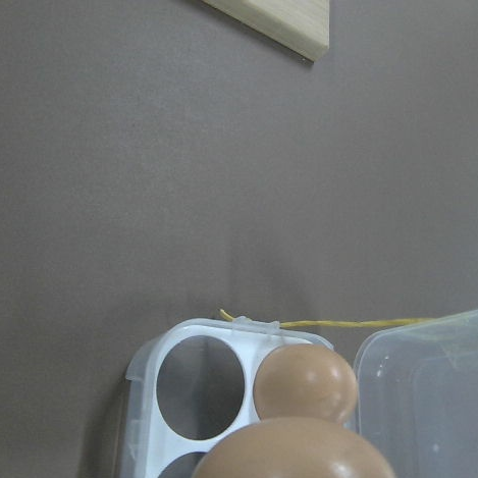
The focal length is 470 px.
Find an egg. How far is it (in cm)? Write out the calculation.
Location: (305, 379)
Edge pixels: (255, 380), (357, 385)
Apparent size = √((357 - 255)² + (385 - 380)²) = 102 px
Real size ≈ 4.5 cm
Distance from the camera = focal length · real size / apparent size = 470 · 4.5 / 102 = 20.7 cm
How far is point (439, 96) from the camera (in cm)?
44.0
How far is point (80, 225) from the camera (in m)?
0.223
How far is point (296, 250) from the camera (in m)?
0.292
